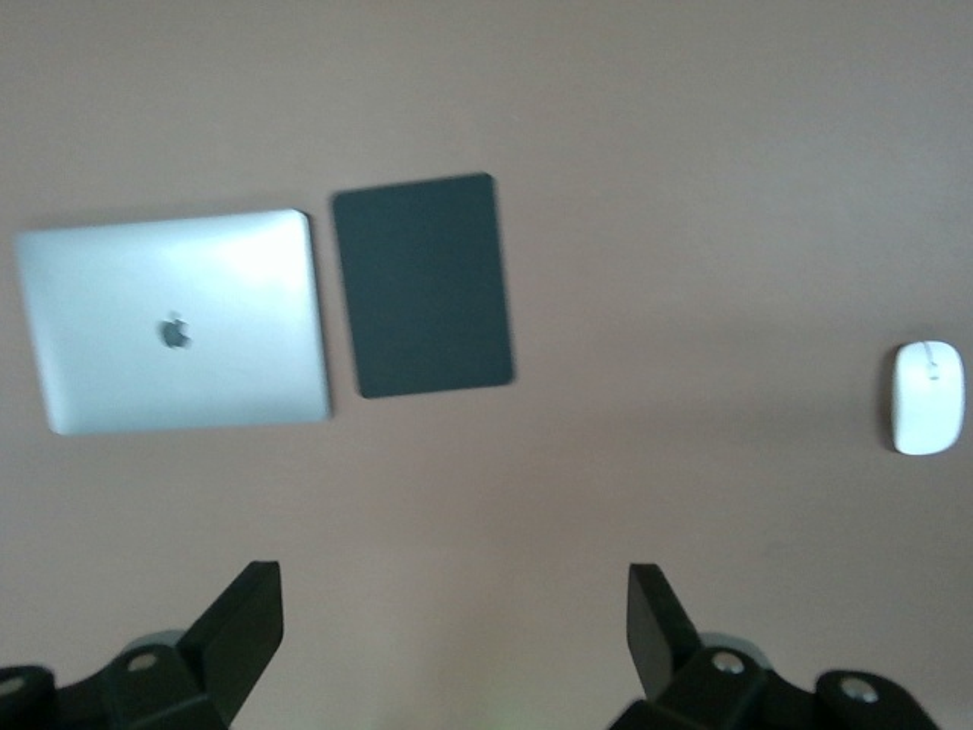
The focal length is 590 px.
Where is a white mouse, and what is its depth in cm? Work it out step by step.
Location: (928, 380)
Edges: (928, 342), (928, 453)
Size in pixels = 453 - 342 = 111 px
True size ≈ 11.0 cm
Depth = focal length · true size / size in pixels = 590 · 11.0 / 111 = 58.5 cm
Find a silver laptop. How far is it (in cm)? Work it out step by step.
Location: (171, 323)
Edges: (164, 221), (181, 427)
Size in pixels = √((181 - 164)² + (427 - 221)²) = 207 px
True size ≈ 21.2 cm
Depth = focal length · true size / size in pixels = 590 · 21.2 / 207 = 60.4 cm
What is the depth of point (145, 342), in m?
0.604
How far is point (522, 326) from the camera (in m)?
0.589
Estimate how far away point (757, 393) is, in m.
0.589
